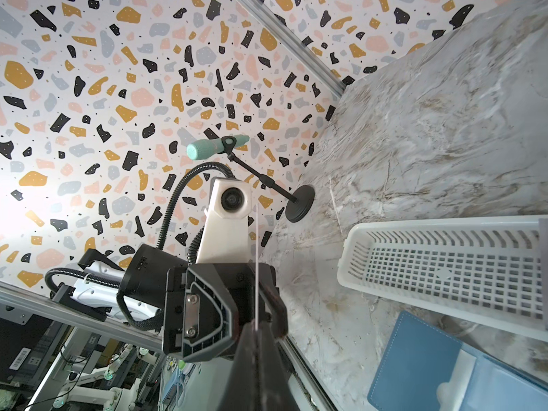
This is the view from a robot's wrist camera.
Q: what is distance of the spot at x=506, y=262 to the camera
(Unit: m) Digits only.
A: 0.272
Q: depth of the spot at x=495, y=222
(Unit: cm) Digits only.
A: 26.3
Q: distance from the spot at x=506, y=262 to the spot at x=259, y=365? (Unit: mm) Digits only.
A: 326
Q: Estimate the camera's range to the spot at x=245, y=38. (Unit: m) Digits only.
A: 0.741
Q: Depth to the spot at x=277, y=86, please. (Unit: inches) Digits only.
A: 31.4
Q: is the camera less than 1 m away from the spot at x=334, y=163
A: yes
